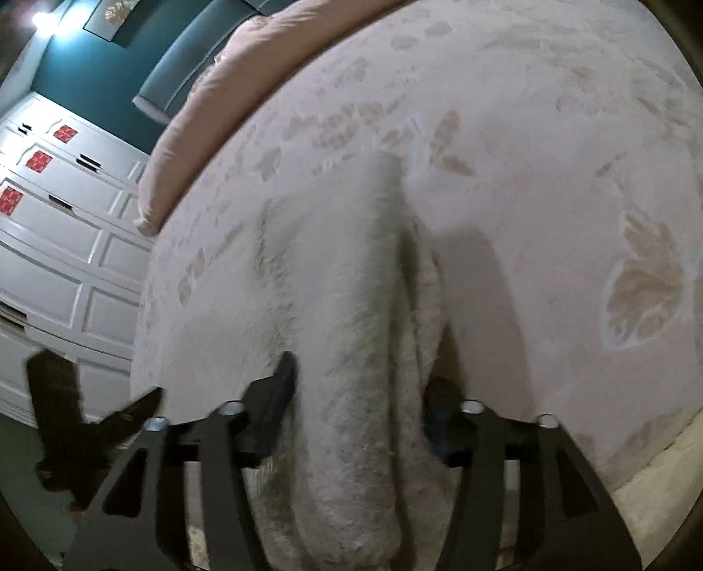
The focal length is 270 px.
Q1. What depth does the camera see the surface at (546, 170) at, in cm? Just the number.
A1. 13

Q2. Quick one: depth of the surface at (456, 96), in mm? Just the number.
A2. 201

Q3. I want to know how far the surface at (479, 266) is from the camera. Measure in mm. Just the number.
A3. 143

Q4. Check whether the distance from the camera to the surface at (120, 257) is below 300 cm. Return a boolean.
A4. True

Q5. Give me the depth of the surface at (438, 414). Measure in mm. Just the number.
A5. 72

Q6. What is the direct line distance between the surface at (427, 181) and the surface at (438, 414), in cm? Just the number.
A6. 17

